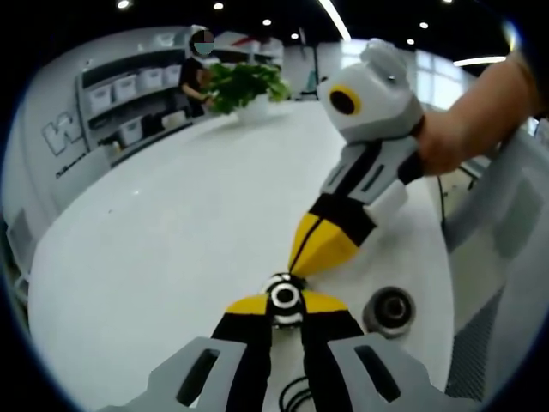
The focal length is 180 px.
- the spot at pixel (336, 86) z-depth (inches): 4.2
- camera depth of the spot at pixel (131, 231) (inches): 8.9
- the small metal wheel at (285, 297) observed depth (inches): 4.7
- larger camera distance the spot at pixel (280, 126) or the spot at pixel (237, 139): spot at pixel (280, 126)
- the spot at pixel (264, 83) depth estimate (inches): 22.7
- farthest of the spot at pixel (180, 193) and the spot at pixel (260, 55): spot at pixel (260, 55)
